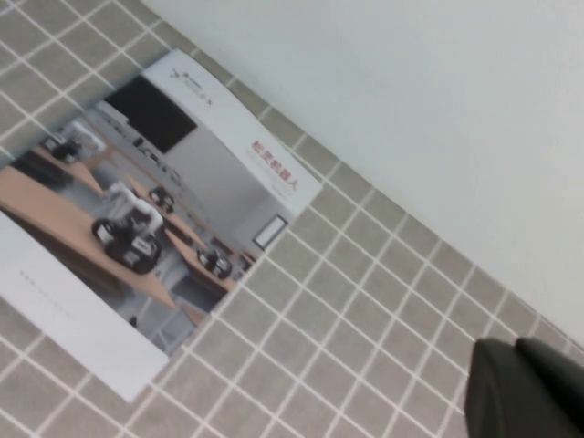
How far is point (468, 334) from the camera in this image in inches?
23.35

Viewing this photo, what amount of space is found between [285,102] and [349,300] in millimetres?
220

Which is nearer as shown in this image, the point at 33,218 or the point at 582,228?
the point at 33,218

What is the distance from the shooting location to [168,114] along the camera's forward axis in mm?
539

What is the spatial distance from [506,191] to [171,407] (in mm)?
362

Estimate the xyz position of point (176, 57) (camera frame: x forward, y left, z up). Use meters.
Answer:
(0.571, 0.117, 0.178)

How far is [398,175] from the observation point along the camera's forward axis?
58.9 centimetres

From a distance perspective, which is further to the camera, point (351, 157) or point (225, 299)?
point (351, 157)

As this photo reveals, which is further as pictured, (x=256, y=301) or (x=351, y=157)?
(x=351, y=157)

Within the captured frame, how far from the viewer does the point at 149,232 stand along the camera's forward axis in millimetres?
487

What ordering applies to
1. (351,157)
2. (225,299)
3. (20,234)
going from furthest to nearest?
(351,157)
(225,299)
(20,234)

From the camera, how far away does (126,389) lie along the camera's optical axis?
0.44 meters

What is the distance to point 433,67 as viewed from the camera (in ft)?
1.55

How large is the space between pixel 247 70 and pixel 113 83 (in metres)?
0.14

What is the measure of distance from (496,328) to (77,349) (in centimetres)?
43.0

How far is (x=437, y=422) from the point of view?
0.54 m

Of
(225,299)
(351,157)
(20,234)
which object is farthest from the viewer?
(351,157)

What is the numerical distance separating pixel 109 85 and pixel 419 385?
41.8cm

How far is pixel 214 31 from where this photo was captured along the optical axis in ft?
1.85

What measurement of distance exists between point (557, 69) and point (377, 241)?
243 mm

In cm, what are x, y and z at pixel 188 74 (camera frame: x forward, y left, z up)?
(56.9, 10.4, 16.0)

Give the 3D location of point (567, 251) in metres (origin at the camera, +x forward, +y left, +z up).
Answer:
(0.550, -0.273, -0.020)

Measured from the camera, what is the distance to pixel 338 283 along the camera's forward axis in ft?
1.82
